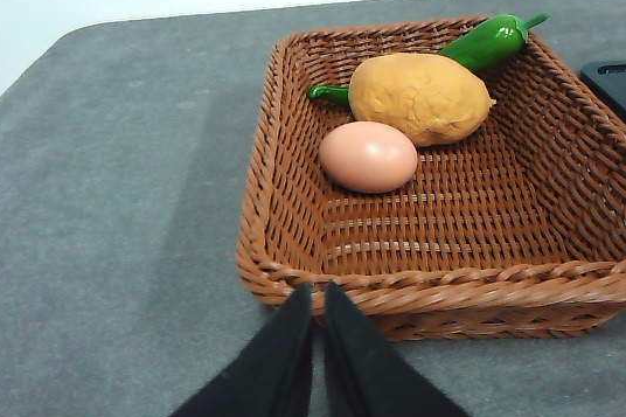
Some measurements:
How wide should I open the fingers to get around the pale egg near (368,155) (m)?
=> 0.059 metres
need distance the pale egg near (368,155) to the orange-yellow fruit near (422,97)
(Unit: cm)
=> 5.7 centimetres
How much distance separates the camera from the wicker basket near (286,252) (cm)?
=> 24.6 centimetres
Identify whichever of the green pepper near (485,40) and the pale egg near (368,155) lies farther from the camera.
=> the green pepper
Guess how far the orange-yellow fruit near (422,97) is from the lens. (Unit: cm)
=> 33.3 centimetres
